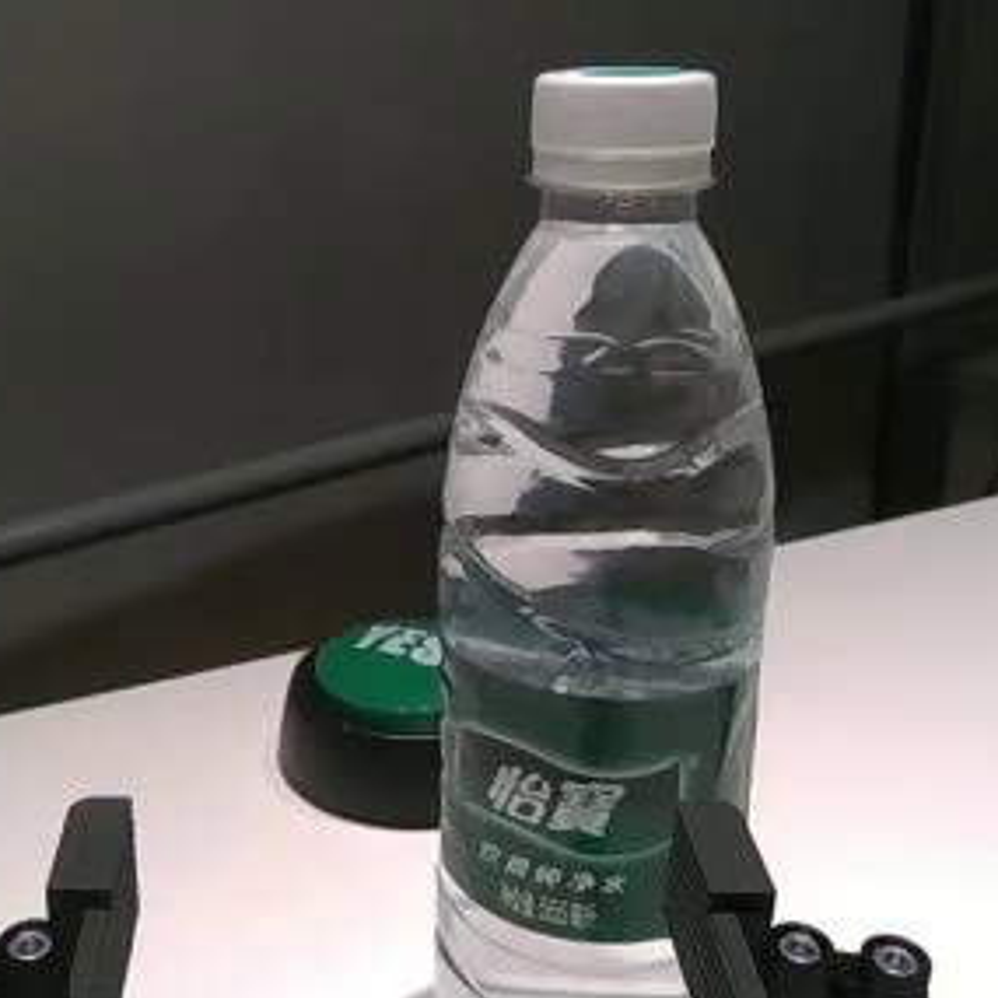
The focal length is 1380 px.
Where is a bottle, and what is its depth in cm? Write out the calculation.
Position in the image: (604, 572)
Endpoints: (439, 585), (760, 605)
Span in the image = sqrt((760 - 439)^2 + (605 - 585)^2) = 322 px
Real span: about 6.1 cm
Depth = focal length * real span / span in the image = 1380 * 6.1 / 322 = 26.1 cm
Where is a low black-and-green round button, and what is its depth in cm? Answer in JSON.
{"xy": [362, 712], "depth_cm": 41.9}
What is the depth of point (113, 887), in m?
0.157
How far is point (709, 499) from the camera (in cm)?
24.3
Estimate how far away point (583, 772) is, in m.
0.258
